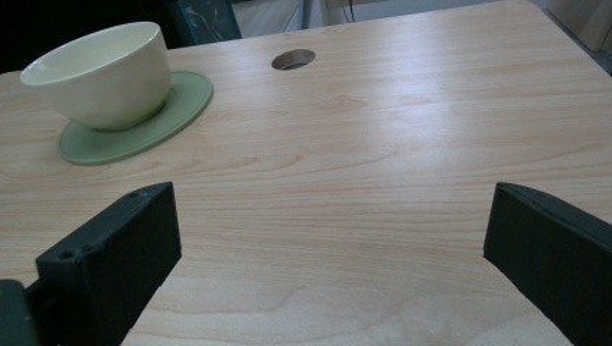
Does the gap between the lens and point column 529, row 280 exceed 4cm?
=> Yes
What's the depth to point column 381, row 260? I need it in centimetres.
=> 15.5cm
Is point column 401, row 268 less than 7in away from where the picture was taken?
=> Yes
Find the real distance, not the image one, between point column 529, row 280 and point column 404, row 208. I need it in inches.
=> 3.8in
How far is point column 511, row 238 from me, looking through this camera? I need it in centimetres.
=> 8.3cm
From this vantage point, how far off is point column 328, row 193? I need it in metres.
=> 0.192m
